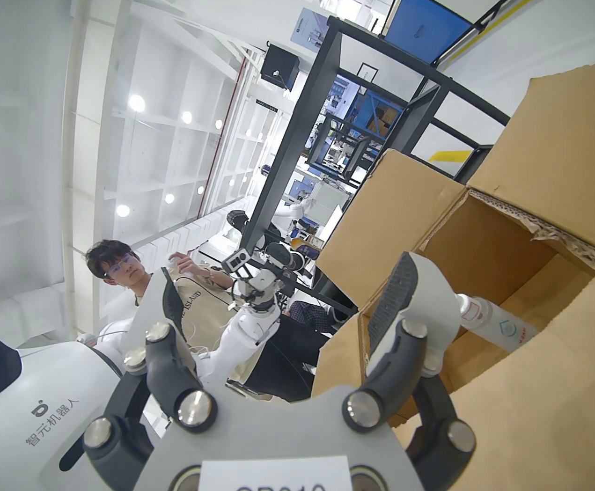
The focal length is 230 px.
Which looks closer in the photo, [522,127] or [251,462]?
[251,462]

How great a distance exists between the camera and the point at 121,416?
0.062 metres

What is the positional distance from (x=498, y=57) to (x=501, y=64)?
18.8 cm

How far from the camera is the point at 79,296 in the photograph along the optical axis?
3.799 m

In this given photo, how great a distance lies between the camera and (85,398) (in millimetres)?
324

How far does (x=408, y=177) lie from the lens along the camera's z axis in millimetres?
301

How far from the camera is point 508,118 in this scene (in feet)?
1.941

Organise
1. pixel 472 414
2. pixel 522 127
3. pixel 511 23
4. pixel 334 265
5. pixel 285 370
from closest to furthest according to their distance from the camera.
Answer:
pixel 472 414
pixel 522 127
pixel 334 265
pixel 285 370
pixel 511 23

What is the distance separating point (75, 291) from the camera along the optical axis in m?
3.801

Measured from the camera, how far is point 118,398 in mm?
66

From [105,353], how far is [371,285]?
522 millimetres

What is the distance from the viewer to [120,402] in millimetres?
65

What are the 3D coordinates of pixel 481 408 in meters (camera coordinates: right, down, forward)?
(0.123, 0.110, 0.146)

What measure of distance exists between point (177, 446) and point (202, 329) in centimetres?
88.2

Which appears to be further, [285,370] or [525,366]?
[285,370]

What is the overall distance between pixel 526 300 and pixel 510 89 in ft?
6.474

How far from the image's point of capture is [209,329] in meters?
0.830

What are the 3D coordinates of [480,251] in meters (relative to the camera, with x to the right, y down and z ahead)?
(0.238, 0.009, 0.293)

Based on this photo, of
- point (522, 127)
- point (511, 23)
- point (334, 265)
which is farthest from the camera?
point (511, 23)

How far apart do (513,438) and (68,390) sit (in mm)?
530

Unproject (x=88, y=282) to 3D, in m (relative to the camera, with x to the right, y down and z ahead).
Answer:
(-3.653, 0.665, 3.729)

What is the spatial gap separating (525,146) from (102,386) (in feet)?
2.147

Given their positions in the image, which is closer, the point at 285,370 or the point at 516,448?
the point at 516,448
